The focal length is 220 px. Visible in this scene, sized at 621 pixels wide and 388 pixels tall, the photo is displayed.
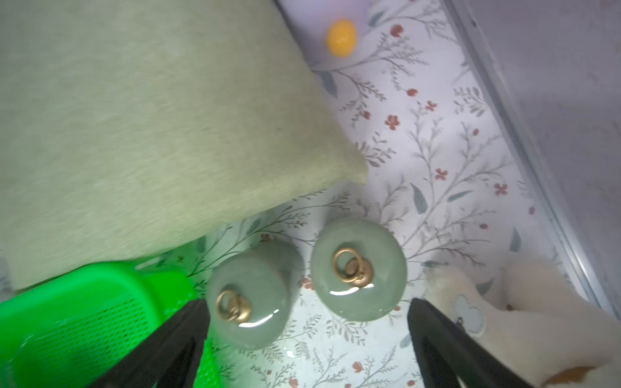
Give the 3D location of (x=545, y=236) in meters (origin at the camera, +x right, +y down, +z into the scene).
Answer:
(0.254, 0.046, 0.232)

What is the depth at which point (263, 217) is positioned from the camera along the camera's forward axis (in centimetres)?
28.7

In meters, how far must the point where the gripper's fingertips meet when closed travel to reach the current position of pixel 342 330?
0.206

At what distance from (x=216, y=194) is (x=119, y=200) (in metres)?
0.082

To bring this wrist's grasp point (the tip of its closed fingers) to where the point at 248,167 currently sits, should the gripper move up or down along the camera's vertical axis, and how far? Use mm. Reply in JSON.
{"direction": "up", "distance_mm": 69}

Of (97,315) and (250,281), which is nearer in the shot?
(250,281)

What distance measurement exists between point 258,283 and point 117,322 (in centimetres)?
28.7

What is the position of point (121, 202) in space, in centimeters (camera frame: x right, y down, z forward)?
(-16.0, 1.0, 18.6)

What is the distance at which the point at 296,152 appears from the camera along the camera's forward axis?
183 mm

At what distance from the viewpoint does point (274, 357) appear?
0.275 metres

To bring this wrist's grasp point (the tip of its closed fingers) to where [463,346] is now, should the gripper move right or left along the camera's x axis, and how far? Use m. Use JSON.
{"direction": "right", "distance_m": 0.047}

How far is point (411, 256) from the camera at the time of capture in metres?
0.254

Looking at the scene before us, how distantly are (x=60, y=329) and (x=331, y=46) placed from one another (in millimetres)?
535

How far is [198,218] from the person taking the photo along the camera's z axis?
0.199 meters

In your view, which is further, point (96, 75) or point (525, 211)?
point (525, 211)

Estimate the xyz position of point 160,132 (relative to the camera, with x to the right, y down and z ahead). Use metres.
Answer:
(-0.118, -0.043, 0.173)

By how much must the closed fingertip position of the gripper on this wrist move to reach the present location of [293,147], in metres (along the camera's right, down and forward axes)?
(-0.012, -0.084, 0.087)

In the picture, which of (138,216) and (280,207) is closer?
(138,216)

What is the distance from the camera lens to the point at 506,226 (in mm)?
238

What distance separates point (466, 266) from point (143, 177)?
0.335m

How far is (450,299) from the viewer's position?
20.8 cm

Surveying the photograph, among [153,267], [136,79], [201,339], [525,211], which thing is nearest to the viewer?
[201,339]

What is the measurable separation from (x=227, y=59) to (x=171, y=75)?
0.149 feet

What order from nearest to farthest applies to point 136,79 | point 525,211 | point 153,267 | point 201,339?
point 201,339, point 136,79, point 525,211, point 153,267

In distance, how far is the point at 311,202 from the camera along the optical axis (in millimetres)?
277

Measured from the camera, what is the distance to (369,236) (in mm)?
174

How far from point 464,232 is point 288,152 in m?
0.218
